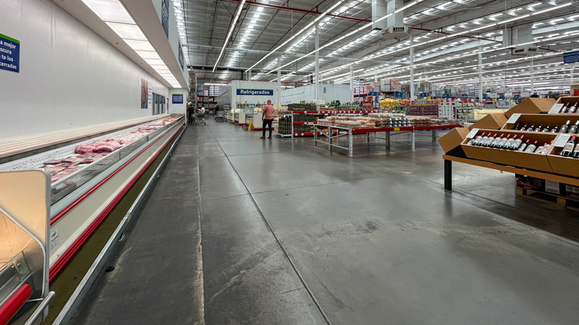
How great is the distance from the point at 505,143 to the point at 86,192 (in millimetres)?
4083

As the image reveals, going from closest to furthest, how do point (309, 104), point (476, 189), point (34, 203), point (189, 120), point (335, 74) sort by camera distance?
1. point (34, 203)
2. point (476, 189)
3. point (309, 104)
4. point (189, 120)
5. point (335, 74)

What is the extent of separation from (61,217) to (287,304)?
1441mm

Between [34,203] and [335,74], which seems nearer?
[34,203]

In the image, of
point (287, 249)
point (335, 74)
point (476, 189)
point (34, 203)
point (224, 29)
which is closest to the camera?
point (34, 203)

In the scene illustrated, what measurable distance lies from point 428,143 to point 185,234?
9064 millimetres

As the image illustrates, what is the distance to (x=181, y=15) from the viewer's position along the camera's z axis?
542 inches

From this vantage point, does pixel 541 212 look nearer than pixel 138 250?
No

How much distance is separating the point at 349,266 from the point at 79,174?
2085 millimetres

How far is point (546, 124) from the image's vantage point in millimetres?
3151

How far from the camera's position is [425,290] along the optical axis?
1.62 meters

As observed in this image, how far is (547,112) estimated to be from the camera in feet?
10.4

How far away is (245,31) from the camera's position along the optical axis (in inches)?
643

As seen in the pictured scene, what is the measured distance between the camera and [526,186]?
332 centimetres

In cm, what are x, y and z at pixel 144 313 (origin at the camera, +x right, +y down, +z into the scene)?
(-78, 82, 148)

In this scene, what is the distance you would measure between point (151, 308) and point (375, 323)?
1.22 m

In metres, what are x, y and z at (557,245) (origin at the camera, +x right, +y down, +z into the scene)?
(2.12, 0.66, 2.09)

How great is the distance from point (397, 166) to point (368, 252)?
12.0 ft

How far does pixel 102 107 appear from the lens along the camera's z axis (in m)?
5.27

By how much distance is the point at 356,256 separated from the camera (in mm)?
2035

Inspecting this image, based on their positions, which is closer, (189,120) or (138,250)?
(138,250)

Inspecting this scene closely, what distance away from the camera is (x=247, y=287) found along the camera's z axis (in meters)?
1.69

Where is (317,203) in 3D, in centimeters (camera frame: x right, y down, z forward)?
(34, 49, 322)
